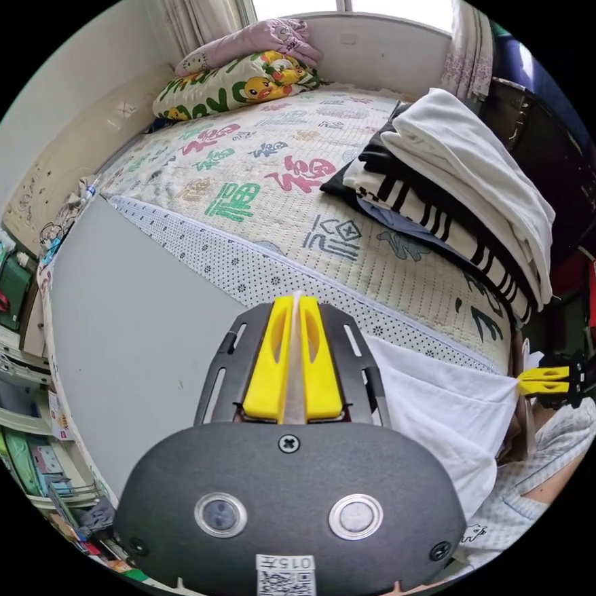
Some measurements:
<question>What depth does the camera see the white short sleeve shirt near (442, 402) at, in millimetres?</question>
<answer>Maybe 201 mm.</answer>
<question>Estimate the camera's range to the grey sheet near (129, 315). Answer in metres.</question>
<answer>I'd say 0.316 m.</answer>
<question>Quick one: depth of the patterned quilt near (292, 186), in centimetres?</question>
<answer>I'd estimate 40.1 cm.</answer>
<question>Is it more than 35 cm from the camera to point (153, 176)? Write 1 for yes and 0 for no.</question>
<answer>1</answer>
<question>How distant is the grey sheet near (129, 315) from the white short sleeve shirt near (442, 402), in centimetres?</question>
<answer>Best guess: 59.3 cm.</answer>
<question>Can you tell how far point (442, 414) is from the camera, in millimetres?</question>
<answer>It's 191 mm away.</answer>
